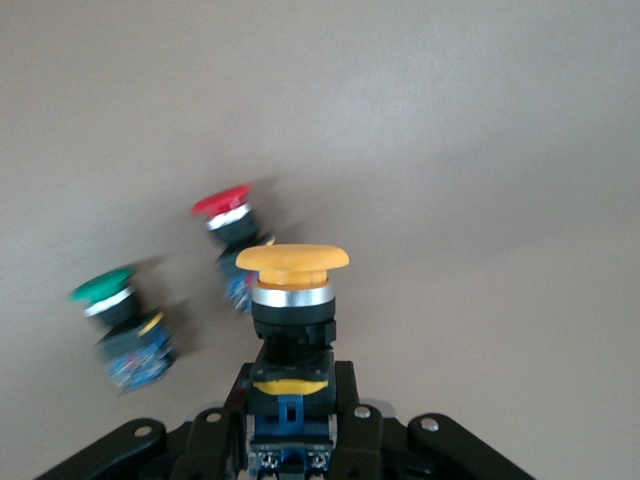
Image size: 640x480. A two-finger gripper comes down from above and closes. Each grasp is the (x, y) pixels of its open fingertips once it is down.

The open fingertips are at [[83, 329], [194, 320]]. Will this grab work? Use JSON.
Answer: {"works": true}

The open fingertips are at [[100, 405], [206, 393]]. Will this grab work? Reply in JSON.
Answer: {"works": false, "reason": "misses"}

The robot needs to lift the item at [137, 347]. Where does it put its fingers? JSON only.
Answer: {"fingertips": [[98, 334], [173, 309]]}

